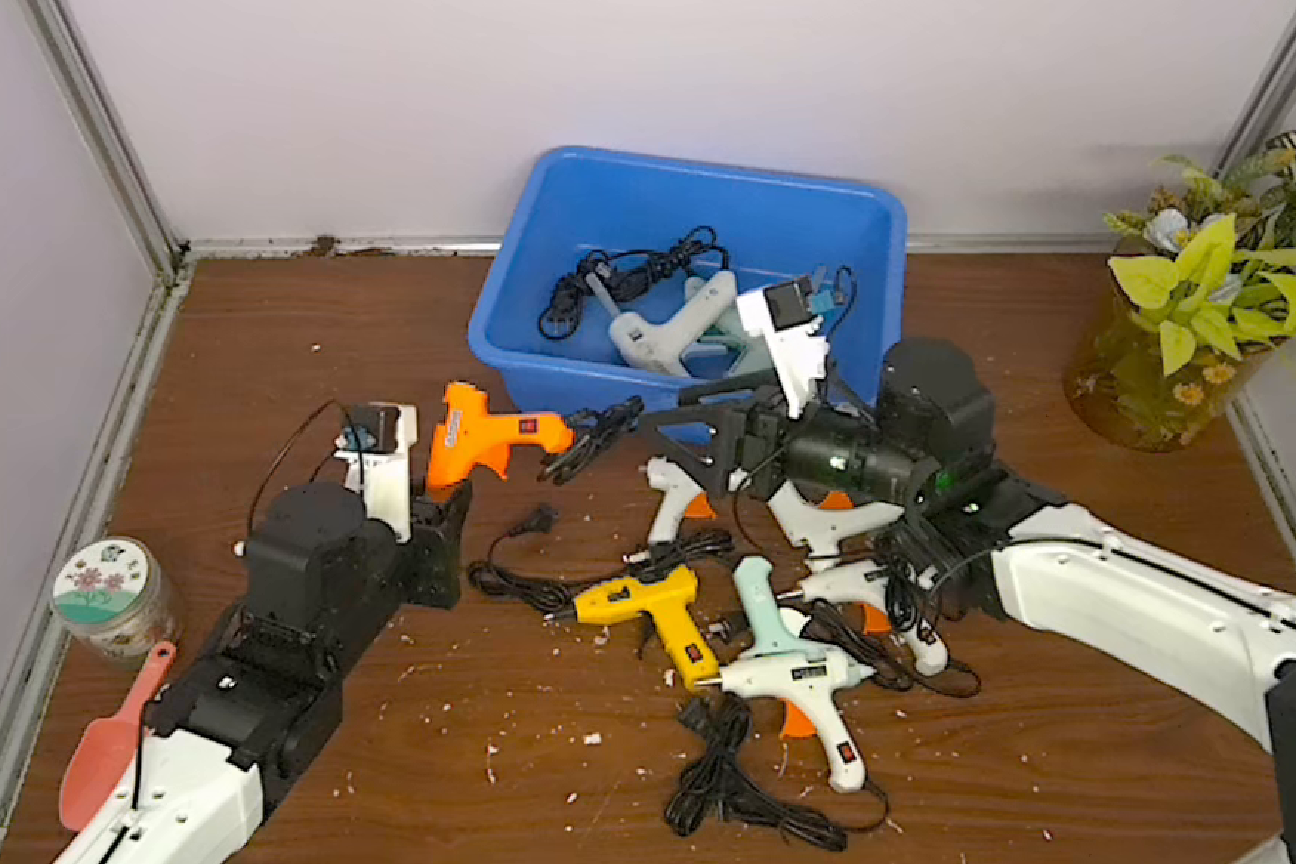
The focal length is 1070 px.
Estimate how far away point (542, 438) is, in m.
0.78
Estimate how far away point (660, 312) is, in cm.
114.7
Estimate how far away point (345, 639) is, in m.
0.65
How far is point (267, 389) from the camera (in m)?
1.14
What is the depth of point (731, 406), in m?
0.70
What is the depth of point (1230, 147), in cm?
114.2
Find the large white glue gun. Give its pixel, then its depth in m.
(665, 345), 1.110 m
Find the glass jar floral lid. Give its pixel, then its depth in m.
(111, 592), 0.881 m
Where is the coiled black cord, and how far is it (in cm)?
(721, 719), 87.0 cm
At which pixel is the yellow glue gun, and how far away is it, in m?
(667, 595), 0.941 m
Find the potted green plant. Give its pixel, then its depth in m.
(1239, 270), 0.952 m
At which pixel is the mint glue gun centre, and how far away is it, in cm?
(770, 632), 91.3 cm
